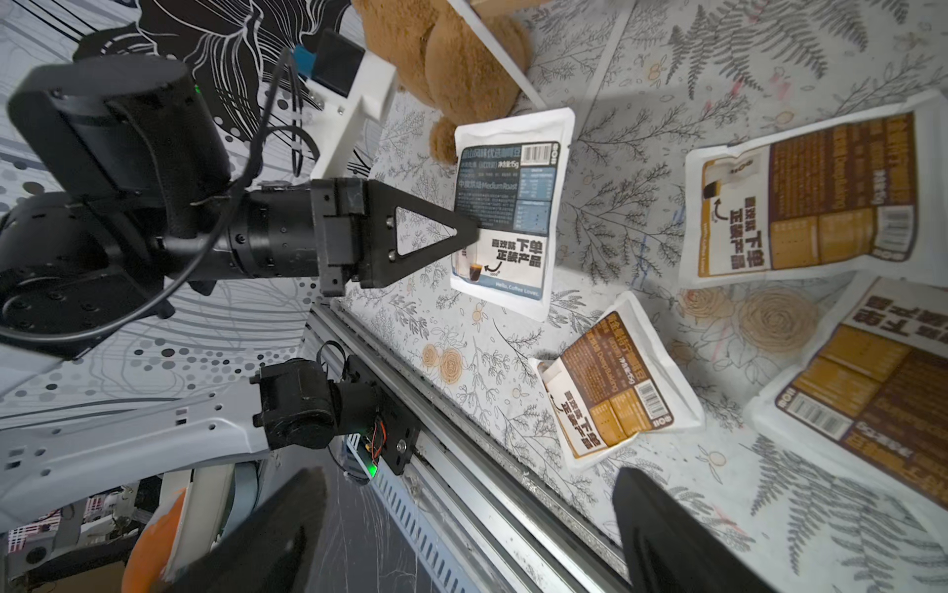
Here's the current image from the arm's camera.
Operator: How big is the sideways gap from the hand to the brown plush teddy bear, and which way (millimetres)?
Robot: left: 61mm
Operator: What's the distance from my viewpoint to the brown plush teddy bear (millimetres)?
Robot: about 383mm
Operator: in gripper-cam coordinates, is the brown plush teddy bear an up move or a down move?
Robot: up
